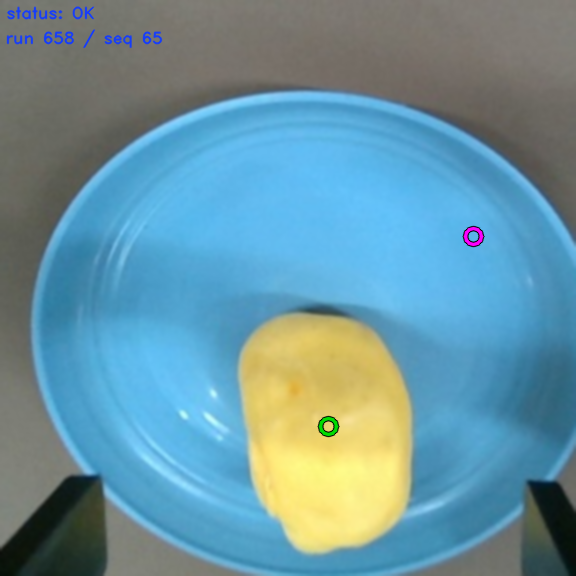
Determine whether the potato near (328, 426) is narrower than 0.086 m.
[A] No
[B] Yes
[B] Yes
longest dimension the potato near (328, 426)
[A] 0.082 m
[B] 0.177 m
[A] 0.082 m
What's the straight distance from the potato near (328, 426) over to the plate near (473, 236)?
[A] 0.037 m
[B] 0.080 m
[B] 0.080 m
